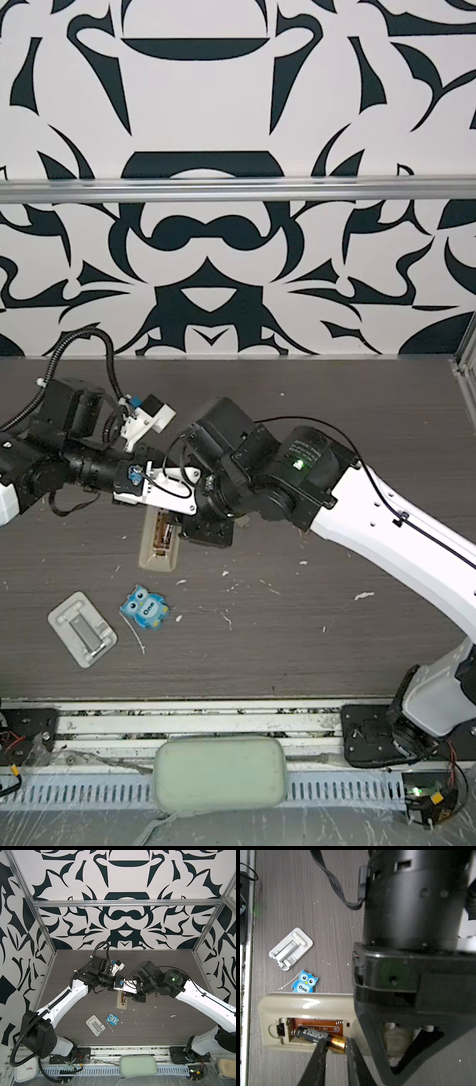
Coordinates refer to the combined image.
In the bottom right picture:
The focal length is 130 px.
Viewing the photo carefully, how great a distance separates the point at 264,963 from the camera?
0.316 metres

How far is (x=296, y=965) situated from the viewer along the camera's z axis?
0.344 m

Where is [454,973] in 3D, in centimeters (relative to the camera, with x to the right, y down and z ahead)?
(3.4, 0.2, 5.4)

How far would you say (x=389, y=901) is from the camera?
7.5 centimetres

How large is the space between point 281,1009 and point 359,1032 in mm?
64

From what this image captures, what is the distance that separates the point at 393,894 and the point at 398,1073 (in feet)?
0.375

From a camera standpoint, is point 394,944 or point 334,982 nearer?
point 394,944

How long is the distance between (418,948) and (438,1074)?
51.4 centimetres

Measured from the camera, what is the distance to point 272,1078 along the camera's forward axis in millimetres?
277

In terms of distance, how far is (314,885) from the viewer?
411 millimetres

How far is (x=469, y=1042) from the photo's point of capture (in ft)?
1.630

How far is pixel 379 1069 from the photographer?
101 millimetres

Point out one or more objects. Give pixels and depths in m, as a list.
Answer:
- remote (304, 1005): 0.097 m

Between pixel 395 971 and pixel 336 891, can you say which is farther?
pixel 336 891

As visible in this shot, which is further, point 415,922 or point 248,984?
point 248,984

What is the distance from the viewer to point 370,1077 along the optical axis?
0.061 meters

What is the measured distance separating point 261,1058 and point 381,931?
379 mm

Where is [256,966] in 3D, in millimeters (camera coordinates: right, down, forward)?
(-265, -4, 308)
